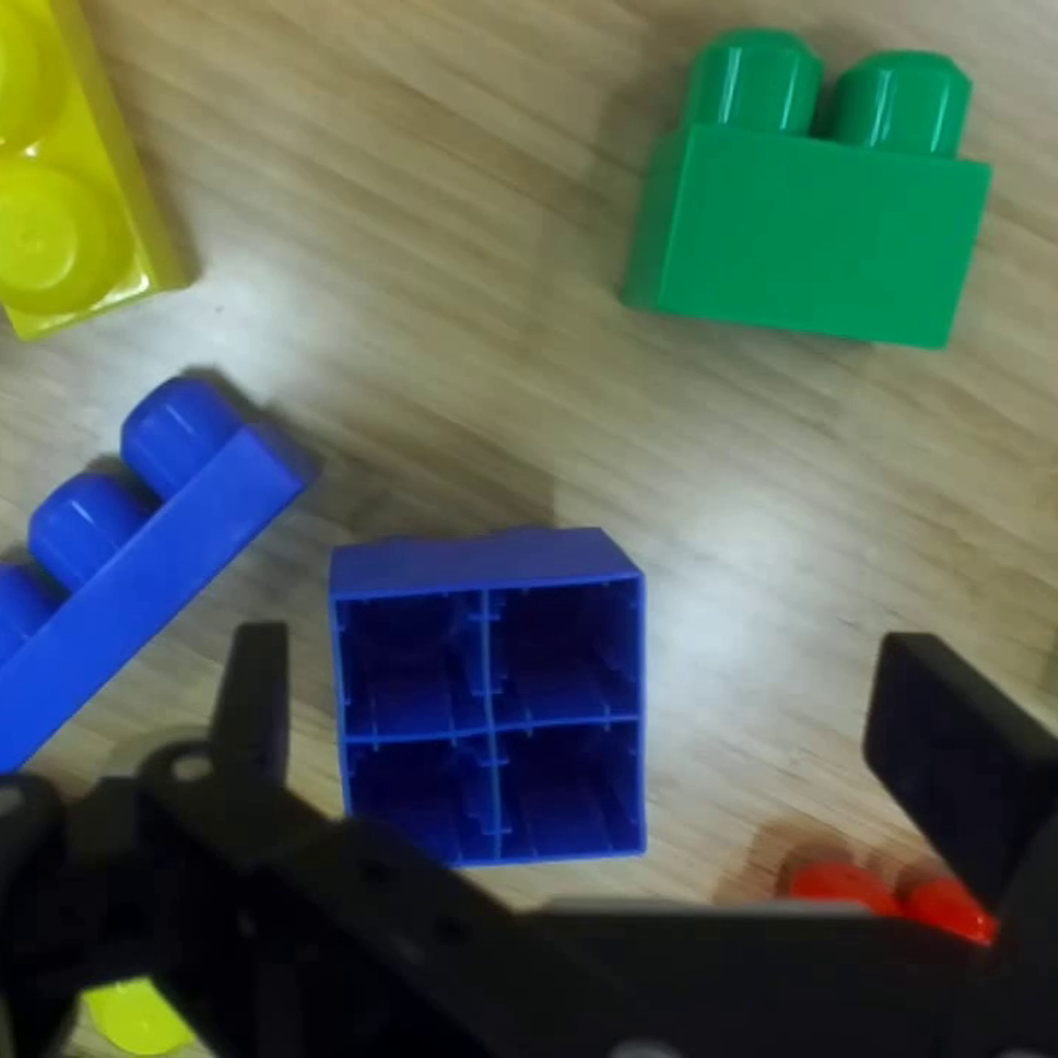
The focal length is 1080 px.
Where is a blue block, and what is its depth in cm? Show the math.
Pixel: (484, 626)
Edge pixels: (338, 707), (643, 687)
Span in the image = sqrt((643 - 338)**2 + (707 - 687)**2) = 306 px
Real span ~ 6.5 cm
Distance = focal length * real span / span in the image = 1080 * 6.5 / 306 = 22.9 cm
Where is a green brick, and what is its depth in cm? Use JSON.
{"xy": [804, 222], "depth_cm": 22.2}
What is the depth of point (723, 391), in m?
0.262
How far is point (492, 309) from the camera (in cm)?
25.7
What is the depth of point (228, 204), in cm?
25.1
